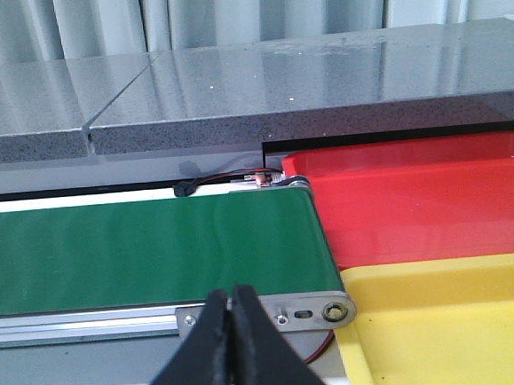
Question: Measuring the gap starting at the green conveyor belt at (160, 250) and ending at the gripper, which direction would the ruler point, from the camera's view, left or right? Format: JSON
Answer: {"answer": "right"}

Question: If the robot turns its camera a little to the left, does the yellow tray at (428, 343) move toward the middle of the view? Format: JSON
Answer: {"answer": "no"}

